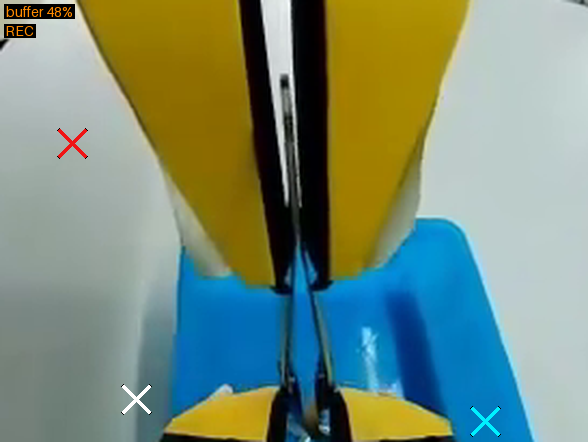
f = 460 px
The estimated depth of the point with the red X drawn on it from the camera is 28.0 centimetres.
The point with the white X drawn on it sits 18.1 centimetres from the camera.
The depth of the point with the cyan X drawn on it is 15.6 centimetres.
